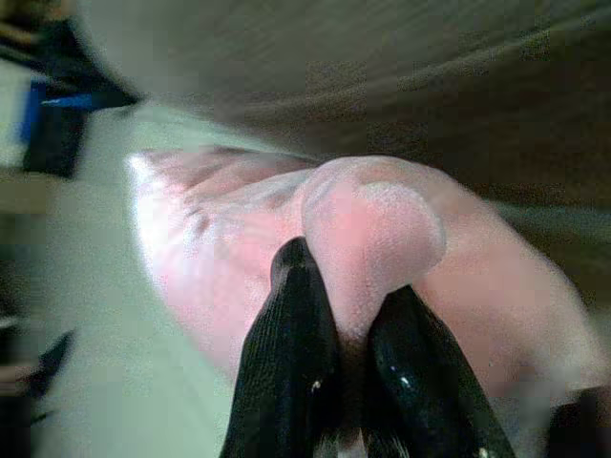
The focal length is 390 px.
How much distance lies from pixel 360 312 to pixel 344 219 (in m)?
0.016

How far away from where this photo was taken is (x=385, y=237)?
0.205ft

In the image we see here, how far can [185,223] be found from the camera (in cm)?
18.1

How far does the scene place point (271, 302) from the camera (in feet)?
0.215

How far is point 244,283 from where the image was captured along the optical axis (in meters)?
0.129

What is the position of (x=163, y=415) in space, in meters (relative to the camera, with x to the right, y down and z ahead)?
(-0.311, 0.414, 0.846)

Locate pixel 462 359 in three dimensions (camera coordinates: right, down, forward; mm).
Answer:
(25, 21, 62)

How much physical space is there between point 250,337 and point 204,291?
0.083 meters

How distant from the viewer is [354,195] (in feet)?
0.216

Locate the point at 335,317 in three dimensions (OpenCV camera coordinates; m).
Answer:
(0.005, 0.015, 0.065)

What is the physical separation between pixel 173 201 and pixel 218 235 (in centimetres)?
6.8

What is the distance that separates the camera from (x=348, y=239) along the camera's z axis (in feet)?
0.213

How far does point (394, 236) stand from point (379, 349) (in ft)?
0.059

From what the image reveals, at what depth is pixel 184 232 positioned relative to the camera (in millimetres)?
176

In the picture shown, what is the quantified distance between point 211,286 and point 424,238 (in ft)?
0.316

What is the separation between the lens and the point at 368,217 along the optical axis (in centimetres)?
6.3

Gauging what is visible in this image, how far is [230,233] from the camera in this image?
0.144m

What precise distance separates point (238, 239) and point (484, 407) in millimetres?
98
